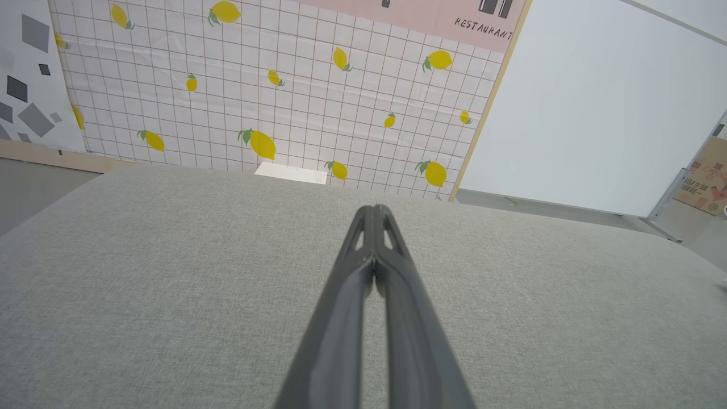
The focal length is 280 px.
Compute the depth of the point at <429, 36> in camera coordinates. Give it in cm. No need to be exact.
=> 77 centimetres.
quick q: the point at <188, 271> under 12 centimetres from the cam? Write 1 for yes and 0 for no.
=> 0
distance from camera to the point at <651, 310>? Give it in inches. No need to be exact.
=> 12 inches.
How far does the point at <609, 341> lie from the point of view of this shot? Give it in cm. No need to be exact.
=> 26 centimetres.
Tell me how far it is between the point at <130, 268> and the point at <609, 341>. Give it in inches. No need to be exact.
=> 18 inches.
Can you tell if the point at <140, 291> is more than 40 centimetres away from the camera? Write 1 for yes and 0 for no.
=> 0
